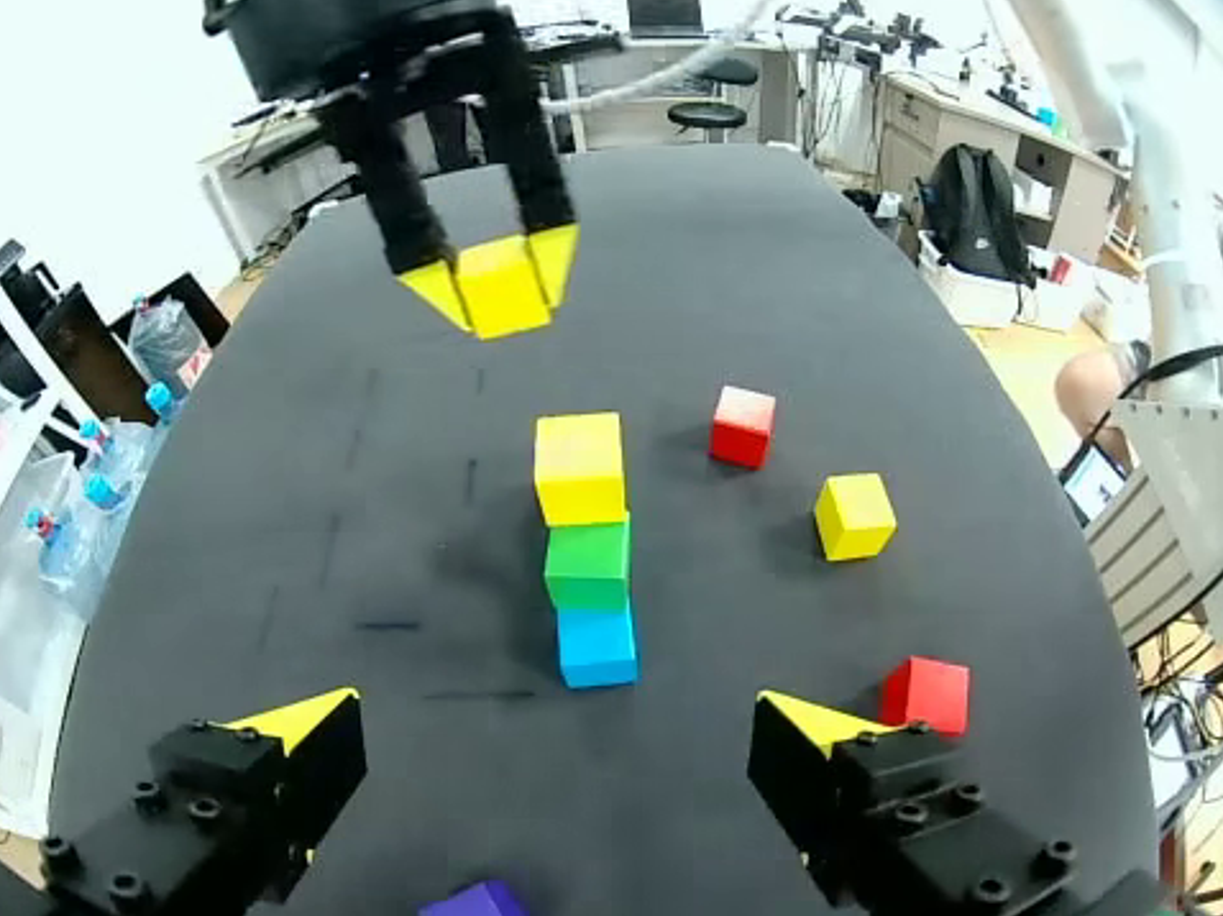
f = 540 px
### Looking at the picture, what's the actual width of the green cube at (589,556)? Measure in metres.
0.030

